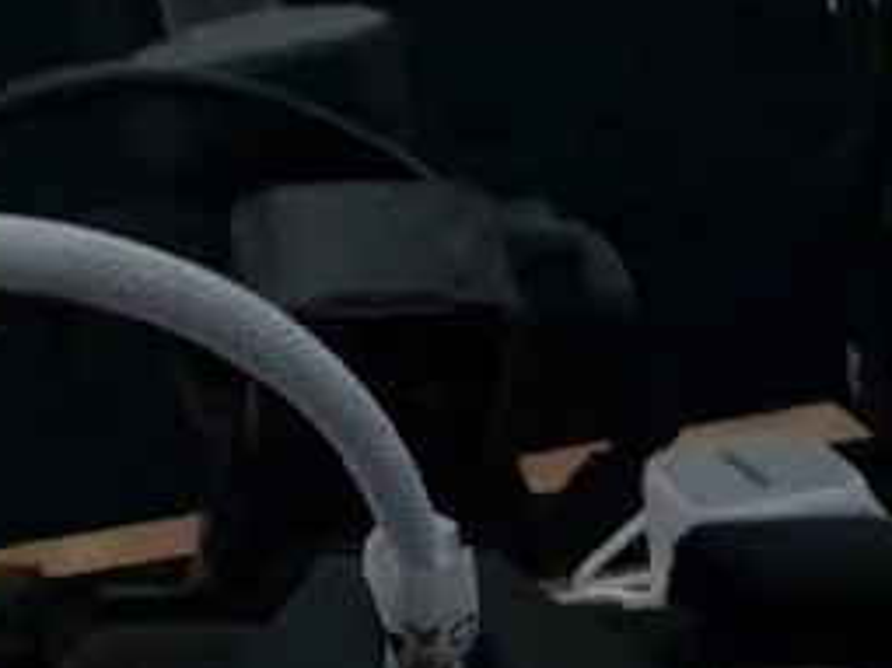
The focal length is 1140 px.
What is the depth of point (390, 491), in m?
0.09
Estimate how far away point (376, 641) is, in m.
0.09
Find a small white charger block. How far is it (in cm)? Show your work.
Position in the image: (764, 477)
Endpoints: (647, 529), (840, 455)
Apparent size = √((840 - 647)² + (529 - 455)²) = 207 px
Actual size ≈ 6.8 cm
Distance = focal length · actual size / apparent size = 1140 · 6.8 / 207 = 37.4 cm
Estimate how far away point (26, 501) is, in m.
1.25
